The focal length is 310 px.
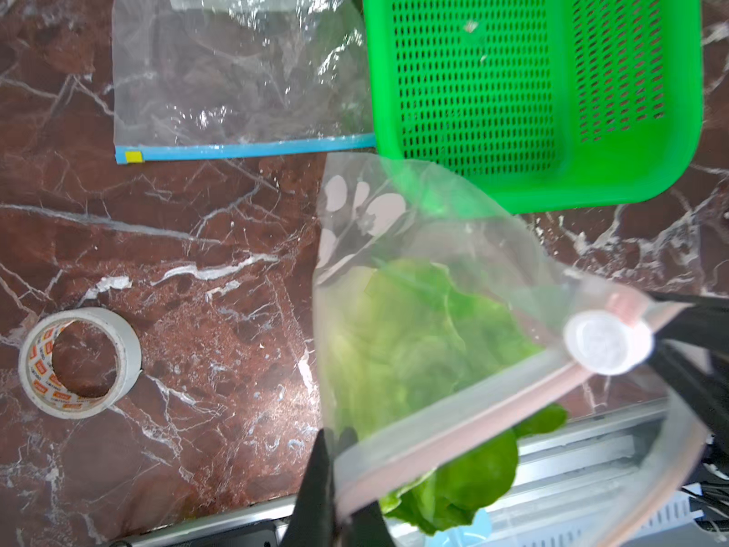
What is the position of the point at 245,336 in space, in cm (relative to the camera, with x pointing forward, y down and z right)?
(30.5, 6.0, -12.3)

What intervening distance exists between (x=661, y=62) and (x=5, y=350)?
639 millimetres

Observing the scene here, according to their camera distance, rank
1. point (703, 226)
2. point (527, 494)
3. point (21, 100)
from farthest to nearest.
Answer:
point (703, 226)
point (527, 494)
point (21, 100)

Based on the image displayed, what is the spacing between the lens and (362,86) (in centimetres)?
31.1

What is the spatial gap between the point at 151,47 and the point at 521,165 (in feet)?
1.293

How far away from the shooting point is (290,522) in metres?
0.062

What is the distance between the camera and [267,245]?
1.006 ft

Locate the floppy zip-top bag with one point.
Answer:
[378,214]

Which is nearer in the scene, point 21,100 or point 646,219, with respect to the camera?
point 21,100

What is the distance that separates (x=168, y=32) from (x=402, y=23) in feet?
0.768

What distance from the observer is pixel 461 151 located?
13.29 inches

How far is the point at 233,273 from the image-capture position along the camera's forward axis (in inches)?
11.88

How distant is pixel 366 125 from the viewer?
1.038 feet

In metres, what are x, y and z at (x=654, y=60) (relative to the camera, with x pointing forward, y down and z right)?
(0.283, -0.171, 0.247)

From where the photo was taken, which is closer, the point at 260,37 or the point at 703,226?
the point at 260,37

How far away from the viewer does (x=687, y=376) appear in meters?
0.126

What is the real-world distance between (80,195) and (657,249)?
0.623 m

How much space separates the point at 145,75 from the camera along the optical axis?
0.282 metres
